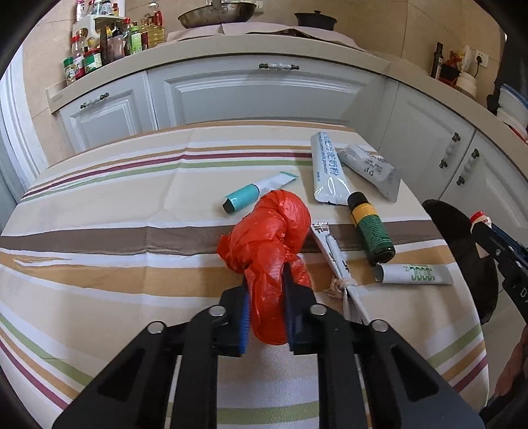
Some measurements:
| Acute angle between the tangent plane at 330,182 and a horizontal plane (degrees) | 19 |
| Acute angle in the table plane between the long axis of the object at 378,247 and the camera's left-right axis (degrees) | 83 |
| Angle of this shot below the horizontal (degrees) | 47 |
